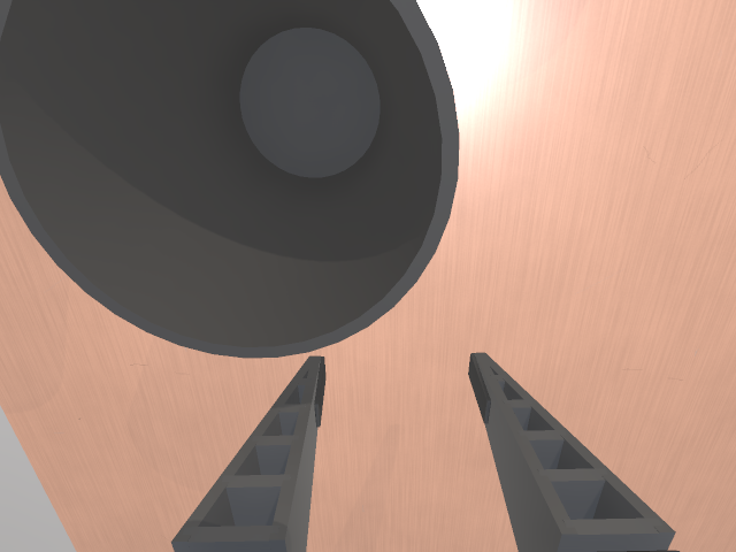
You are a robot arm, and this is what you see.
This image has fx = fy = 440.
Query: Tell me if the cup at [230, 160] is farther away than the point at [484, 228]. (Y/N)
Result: N
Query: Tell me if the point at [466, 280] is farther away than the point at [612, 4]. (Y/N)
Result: Y
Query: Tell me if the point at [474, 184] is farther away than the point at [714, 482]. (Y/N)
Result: N
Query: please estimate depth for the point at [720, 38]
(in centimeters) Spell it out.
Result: sixteen centimetres
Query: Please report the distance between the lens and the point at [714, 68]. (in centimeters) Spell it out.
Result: sixteen centimetres
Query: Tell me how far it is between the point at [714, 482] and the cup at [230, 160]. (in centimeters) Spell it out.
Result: thirty-one centimetres
